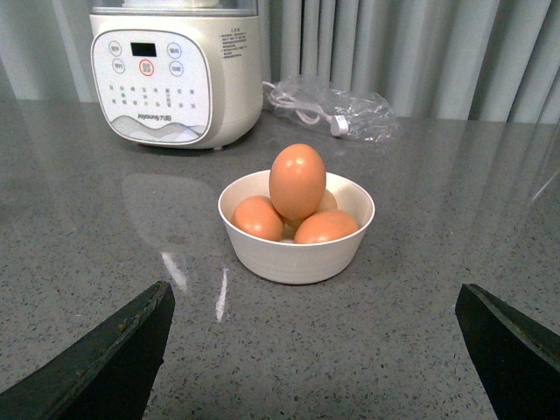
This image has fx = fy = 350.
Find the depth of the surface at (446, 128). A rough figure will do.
602 mm
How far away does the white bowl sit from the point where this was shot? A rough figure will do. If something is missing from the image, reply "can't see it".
229 mm
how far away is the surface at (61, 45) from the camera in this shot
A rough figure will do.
679 mm
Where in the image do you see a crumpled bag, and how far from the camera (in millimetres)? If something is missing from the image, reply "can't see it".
(332, 108), 534 mm
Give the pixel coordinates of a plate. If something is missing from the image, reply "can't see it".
can't see it
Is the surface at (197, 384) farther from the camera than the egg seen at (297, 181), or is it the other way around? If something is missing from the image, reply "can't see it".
the egg seen at (297, 181)
